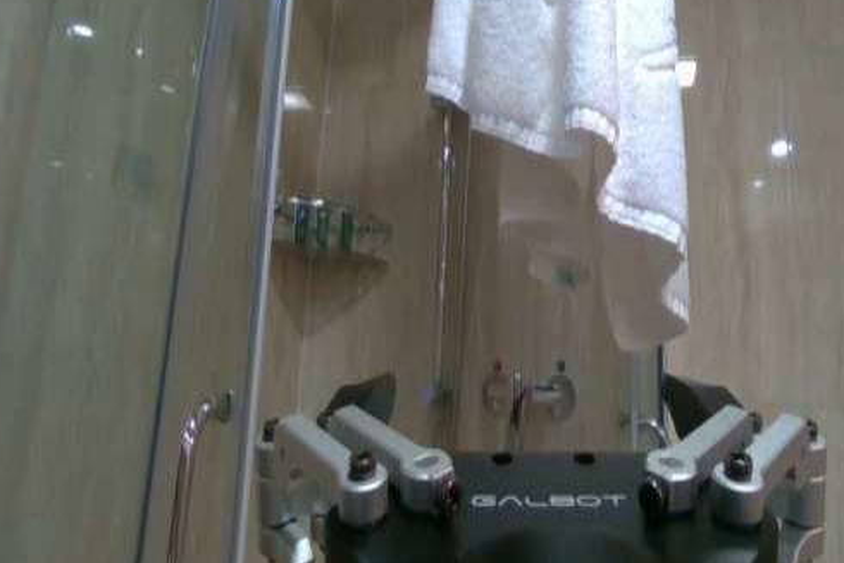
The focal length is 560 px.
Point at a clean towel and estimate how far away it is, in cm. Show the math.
Location: (557, 6)
Edges: (428, 73), (676, 59)
Span in pixels = √((676 − 428)² + (73 − 59)²) = 248 px
Real span ≈ 26.6 cm
Depth = focal length × real span ÷ span in pixels = 560 × 26.6 ÷ 248 = 60.1 cm
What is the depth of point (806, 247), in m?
1.205
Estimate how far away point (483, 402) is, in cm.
131.1
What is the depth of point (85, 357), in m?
0.548
